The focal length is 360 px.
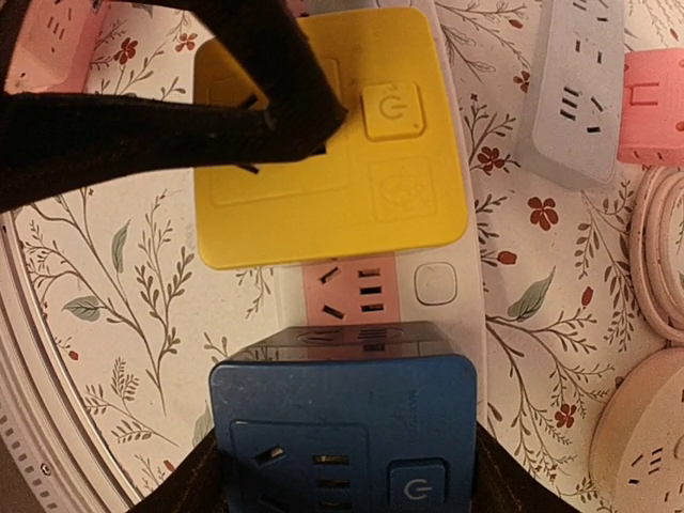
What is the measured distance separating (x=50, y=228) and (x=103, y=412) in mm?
118

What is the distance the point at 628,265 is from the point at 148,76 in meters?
0.28

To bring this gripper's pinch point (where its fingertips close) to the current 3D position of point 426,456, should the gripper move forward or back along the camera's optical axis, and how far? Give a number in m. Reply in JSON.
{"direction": "back", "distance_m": 0.025}

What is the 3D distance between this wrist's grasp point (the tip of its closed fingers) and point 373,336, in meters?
0.03

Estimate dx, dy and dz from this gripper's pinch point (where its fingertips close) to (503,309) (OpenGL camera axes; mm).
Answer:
(72, 27, -62)

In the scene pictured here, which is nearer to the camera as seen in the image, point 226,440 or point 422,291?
point 226,440

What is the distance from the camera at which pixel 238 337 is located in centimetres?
16.5

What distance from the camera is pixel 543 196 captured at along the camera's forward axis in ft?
0.51

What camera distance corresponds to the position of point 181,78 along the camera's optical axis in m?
0.17

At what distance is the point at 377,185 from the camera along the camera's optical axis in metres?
0.07

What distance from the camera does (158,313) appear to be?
0.17 m

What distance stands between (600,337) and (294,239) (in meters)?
0.17

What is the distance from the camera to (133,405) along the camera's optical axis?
169 millimetres

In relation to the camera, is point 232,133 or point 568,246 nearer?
point 232,133

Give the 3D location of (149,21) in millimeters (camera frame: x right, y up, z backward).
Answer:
(-123, 147, -176)

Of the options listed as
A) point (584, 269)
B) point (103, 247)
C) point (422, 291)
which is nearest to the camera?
point (422, 291)

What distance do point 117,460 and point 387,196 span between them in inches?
8.86

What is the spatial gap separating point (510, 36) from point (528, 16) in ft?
0.07

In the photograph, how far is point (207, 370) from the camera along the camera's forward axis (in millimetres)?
166

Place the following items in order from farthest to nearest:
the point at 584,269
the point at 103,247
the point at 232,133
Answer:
the point at 103,247, the point at 584,269, the point at 232,133

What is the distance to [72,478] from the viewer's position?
172 mm

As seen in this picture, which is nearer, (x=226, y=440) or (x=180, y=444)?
(x=226, y=440)

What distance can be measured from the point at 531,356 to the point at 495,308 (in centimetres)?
3.2

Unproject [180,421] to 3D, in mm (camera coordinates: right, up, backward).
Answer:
(-87, -89, -167)

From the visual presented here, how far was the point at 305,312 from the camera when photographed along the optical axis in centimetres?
13.3

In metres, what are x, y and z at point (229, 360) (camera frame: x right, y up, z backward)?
(-0.025, -0.023, -0.075)

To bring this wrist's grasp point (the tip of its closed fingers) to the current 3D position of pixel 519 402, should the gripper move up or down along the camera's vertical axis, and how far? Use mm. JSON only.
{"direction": "down", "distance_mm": 20}
